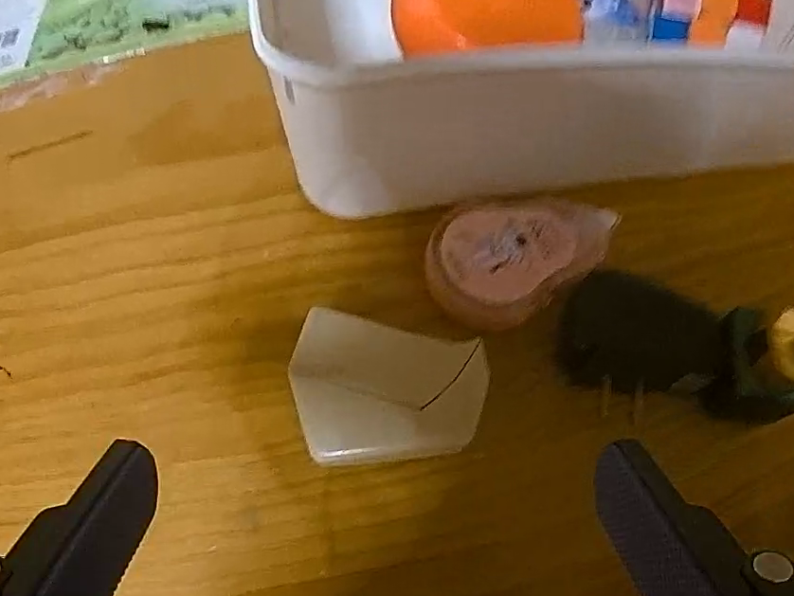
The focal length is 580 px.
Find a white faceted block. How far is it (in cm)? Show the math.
Location: (382, 398)
Endpoints: (289, 378), (479, 420)
Size in the image = √((479 − 289)² + (420 − 378)²) = 195 px
Actual size ≈ 5.7 cm
Depth = focal length × actual size ÷ size in the image = 580 × 5.7 ÷ 195 = 17.0 cm
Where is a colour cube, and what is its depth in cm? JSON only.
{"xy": [711, 10], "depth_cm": 20.1}
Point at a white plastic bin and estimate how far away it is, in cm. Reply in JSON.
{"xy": [559, 128], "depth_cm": 18.0}
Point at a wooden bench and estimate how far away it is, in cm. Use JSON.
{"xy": [83, 267], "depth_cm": 21.0}
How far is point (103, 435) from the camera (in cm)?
18.2
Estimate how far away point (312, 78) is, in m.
0.140
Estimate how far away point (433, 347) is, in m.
0.172
